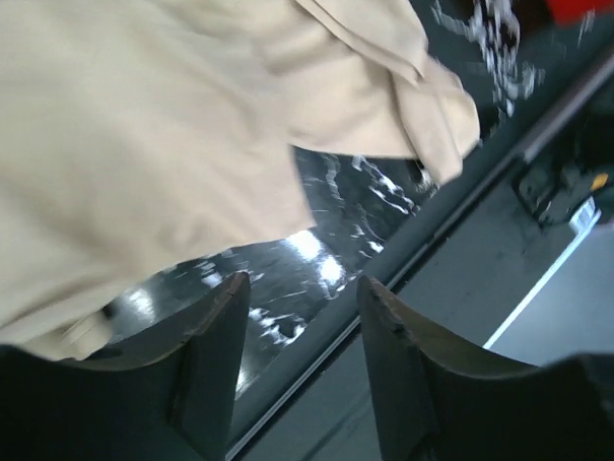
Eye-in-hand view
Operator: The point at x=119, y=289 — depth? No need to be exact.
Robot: Approximately 0.25 meters
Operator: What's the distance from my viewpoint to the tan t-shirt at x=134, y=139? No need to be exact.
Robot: Approximately 0.26 meters
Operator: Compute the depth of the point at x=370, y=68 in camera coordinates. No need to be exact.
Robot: Approximately 0.32 meters
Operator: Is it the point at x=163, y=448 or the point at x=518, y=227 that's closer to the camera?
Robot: The point at x=163, y=448
